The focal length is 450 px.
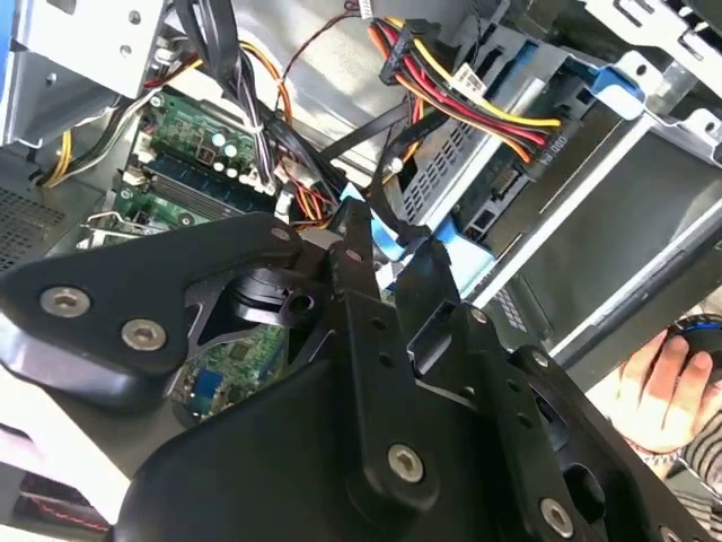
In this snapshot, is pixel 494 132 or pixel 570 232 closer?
pixel 494 132

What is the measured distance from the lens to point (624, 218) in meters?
0.221

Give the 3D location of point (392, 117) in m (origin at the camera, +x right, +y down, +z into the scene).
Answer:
(0.019, -0.086, 0.255)

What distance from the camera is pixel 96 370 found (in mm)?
61

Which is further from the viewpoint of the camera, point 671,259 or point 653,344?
point 653,344

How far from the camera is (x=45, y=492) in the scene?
0.916ft

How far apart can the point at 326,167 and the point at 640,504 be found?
0.213 meters

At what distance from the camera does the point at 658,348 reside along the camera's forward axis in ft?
1.290

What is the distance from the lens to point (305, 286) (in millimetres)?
109

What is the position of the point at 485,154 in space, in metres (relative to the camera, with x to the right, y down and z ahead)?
(0.048, -0.043, 0.169)

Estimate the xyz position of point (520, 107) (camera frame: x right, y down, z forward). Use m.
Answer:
(0.058, -0.058, 0.159)

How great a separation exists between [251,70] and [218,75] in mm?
28

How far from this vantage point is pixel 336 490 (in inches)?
2.44

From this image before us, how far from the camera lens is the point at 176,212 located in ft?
1.062

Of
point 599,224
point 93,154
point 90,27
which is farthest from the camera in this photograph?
point 93,154

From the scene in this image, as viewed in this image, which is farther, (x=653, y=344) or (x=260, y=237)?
(x=653, y=344)

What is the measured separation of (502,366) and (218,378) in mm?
371

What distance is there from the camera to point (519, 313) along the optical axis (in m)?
0.254

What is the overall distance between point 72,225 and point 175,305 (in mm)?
260

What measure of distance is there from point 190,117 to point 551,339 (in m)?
0.254

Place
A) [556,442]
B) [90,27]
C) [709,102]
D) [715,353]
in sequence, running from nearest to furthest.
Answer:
[556,442] < [90,27] < [709,102] < [715,353]

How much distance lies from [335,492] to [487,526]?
2.4cm

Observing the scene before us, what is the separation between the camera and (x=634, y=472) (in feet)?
0.282
